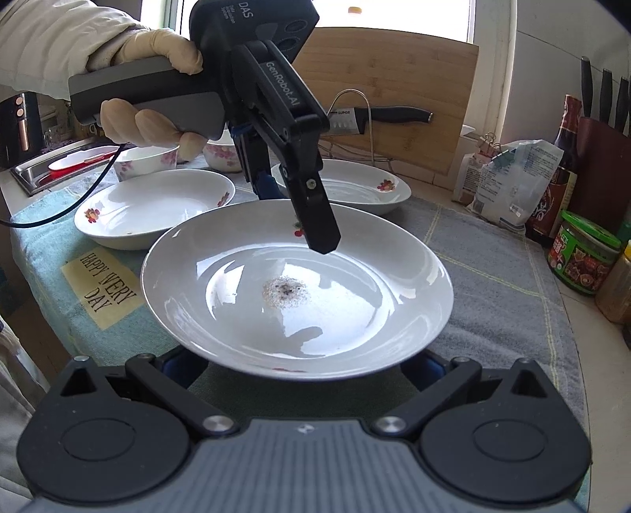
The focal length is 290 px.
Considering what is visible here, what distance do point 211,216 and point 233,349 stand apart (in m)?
0.105

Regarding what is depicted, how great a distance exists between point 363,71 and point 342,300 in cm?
46.0

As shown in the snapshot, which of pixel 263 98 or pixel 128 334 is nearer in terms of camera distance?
pixel 263 98

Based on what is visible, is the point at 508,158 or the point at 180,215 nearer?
the point at 180,215

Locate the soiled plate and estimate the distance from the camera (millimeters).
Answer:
(355,284), 173 millimeters

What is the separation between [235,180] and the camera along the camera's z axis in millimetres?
410

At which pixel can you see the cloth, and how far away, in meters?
(493, 276), 0.255 meters

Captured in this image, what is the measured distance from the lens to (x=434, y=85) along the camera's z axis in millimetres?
367

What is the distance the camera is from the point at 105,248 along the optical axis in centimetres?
24.7

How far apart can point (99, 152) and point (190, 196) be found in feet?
1.886

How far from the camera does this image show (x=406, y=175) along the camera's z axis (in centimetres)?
51.9

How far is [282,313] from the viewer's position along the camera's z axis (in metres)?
0.159

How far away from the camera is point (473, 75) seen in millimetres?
330

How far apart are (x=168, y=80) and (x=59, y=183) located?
0.530 meters

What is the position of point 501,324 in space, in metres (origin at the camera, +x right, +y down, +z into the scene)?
(0.159, 0.042, 0.197)

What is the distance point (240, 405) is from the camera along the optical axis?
136 millimetres

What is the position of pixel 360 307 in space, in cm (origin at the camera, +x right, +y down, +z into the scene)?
(3.0, 1.9, 15.8)

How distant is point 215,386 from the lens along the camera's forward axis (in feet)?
0.470

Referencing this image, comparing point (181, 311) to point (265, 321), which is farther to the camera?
point (265, 321)
